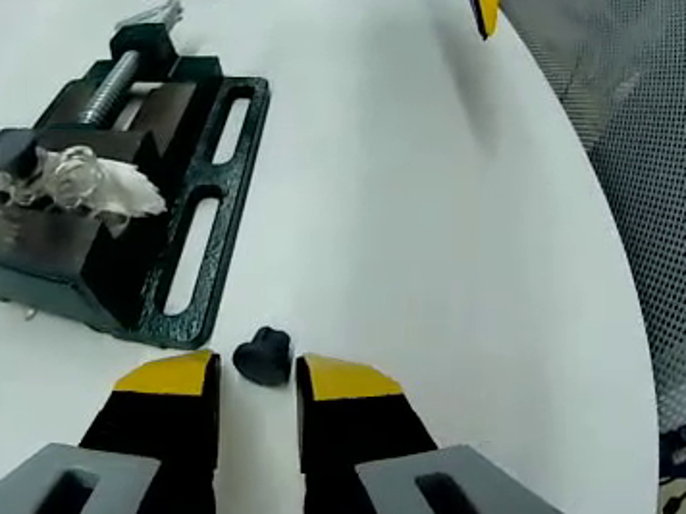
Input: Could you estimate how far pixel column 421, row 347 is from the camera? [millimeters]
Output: 140 mm.
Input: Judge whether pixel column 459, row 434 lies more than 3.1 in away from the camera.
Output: Yes.
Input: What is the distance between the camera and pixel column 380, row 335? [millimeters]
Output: 142 mm.
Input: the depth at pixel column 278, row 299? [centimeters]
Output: 14.6 cm.
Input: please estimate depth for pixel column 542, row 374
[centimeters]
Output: 13.6 cm.
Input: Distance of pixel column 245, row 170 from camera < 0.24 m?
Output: Yes.
